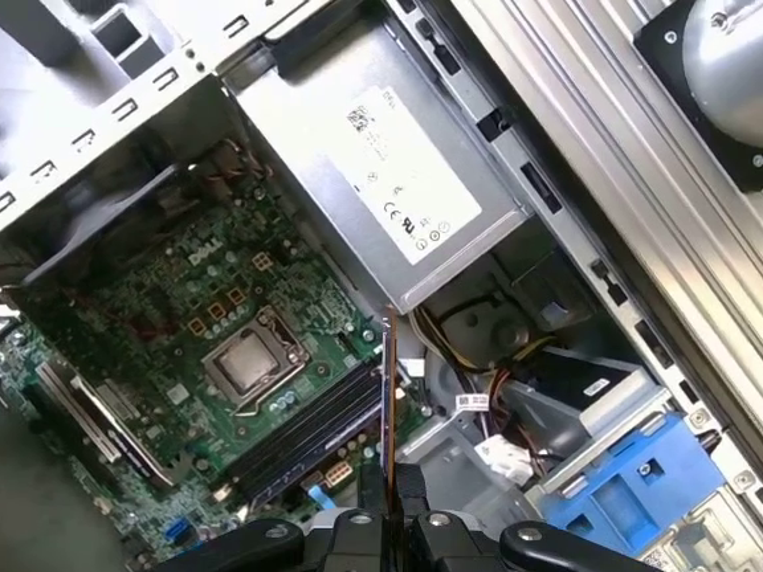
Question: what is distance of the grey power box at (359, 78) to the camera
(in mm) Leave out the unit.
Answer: 243

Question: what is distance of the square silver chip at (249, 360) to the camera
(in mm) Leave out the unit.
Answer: 384

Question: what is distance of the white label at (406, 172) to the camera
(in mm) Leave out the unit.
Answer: 246

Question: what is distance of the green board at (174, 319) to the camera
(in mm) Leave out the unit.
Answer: 385

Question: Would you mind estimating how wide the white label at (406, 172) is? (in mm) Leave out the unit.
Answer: 42

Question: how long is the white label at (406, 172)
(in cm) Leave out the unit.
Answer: 7.9

